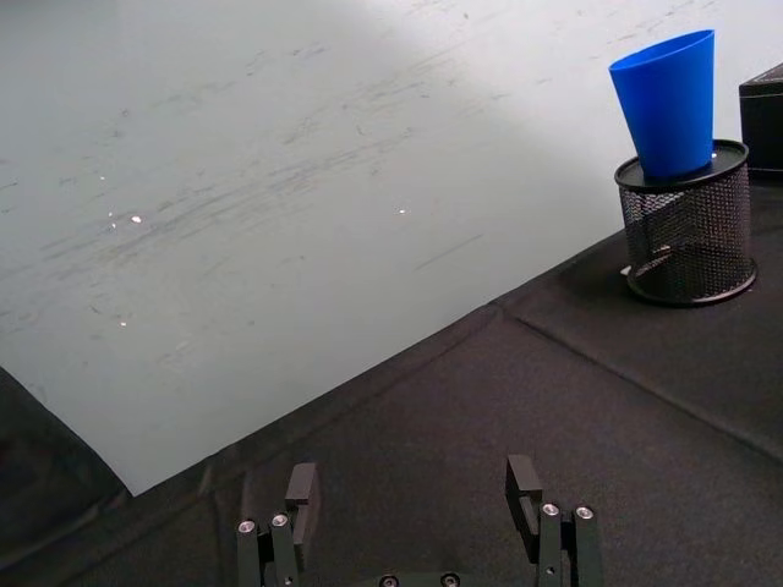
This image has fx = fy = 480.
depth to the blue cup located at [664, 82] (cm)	30
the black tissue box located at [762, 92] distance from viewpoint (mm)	452
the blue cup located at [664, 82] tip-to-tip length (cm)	9
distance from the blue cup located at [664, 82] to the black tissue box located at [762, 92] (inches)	9
